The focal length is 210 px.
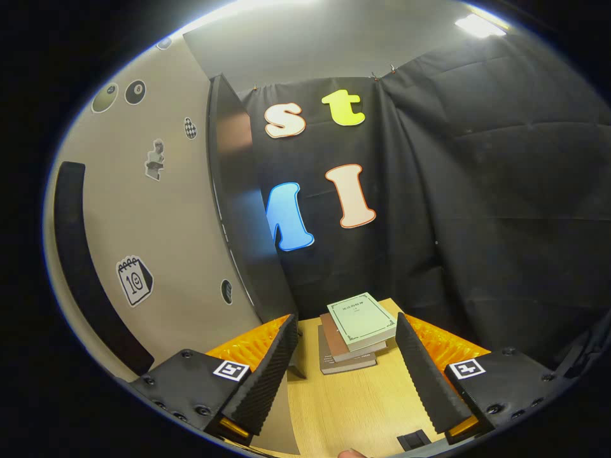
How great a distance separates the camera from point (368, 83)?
736 mm

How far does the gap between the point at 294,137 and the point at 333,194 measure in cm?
33.6

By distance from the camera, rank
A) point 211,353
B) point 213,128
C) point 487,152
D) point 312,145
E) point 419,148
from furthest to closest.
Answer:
1. point 312,145
2. point 419,148
3. point 487,152
4. point 213,128
5. point 211,353

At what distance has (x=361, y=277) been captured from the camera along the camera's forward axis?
77.4 centimetres

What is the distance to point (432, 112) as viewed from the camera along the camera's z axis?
0.533m

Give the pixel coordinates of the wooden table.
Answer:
[351, 407]

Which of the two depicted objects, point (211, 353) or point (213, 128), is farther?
point (213, 128)

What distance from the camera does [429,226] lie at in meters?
0.675

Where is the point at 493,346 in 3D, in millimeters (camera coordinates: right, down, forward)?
(699, 538, 385)

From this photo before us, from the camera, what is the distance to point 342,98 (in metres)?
0.768

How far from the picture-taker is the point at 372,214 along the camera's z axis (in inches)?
29.90

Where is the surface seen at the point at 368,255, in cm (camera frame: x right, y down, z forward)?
(24.8, 12.0, 76.9)

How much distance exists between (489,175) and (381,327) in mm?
618

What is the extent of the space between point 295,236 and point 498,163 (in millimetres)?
779

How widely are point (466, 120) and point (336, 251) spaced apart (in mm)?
754

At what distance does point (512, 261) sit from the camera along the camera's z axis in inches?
14.78

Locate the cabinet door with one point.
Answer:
(153, 241)

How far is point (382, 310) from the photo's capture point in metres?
0.493

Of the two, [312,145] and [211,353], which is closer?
[211,353]
